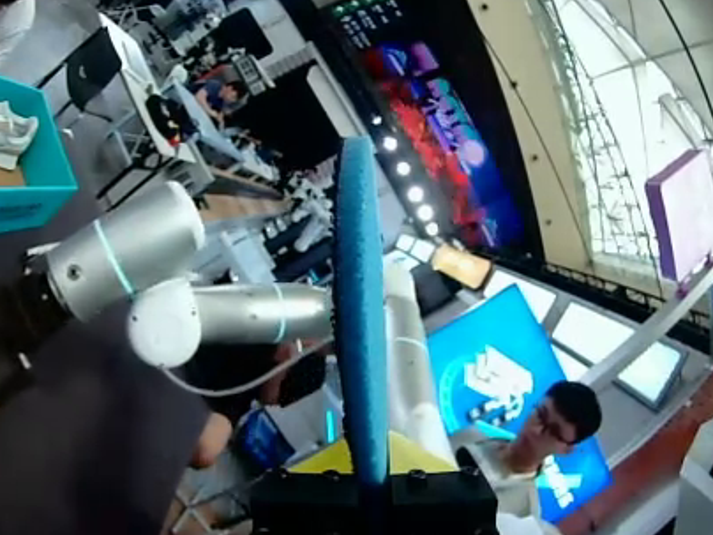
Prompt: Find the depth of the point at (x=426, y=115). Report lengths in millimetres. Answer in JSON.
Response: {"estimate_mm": 6195}

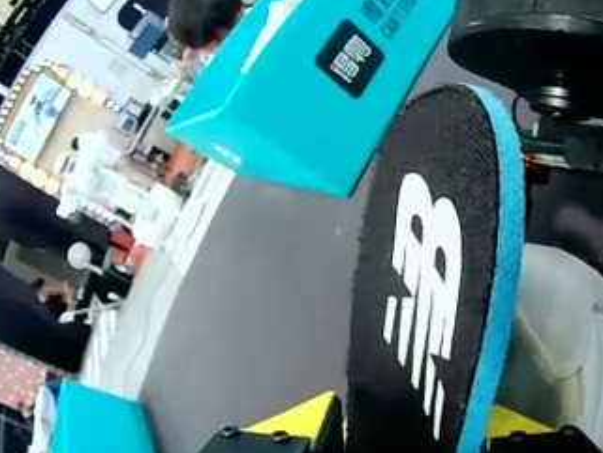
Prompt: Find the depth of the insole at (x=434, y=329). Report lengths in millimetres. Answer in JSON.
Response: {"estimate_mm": 74}

